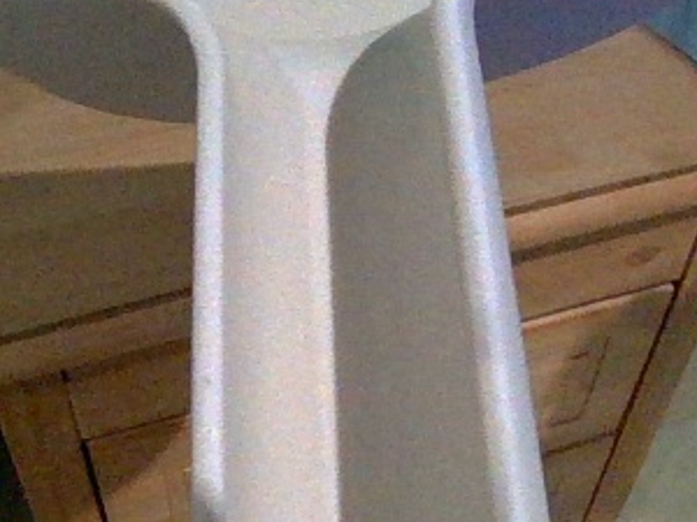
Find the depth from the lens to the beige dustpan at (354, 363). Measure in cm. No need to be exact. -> ~10 centimetres
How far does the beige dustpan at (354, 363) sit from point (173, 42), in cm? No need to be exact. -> ~4 centimetres
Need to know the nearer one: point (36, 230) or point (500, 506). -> point (500, 506)
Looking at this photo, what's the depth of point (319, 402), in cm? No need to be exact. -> ~10 centimetres
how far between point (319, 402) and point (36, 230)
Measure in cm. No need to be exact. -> ~41 centimetres
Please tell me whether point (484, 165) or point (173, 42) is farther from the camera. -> point (173, 42)
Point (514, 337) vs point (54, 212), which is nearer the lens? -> point (514, 337)
